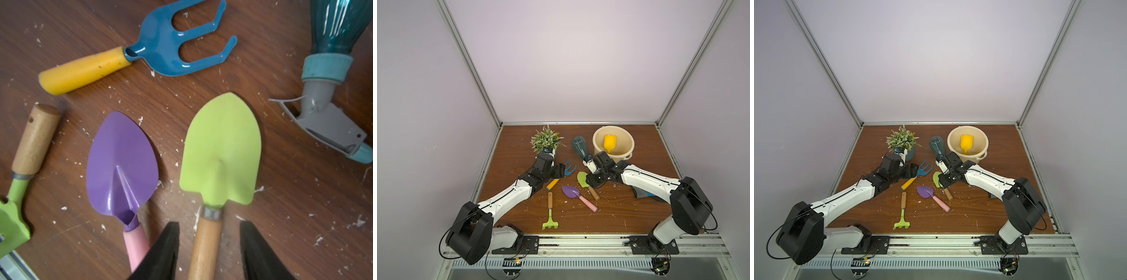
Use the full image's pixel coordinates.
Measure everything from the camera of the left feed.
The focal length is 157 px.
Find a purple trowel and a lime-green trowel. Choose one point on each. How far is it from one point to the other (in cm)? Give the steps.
Purple trowel: pixel (121, 164), depth: about 17.2 cm
Lime-green trowel: pixel (221, 150), depth: about 16.4 cm
Gap across the image: about 10.9 cm
Depth gap = 17.2 - 16.4 = 0.8 cm
Distance = sqrt(gap across the image^2 + depth gap^2) = sqrt(10.9^2 + 0.8^2) = 10.9 cm
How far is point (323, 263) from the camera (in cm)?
14.6
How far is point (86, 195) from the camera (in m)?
0.19
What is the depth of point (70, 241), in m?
0.19
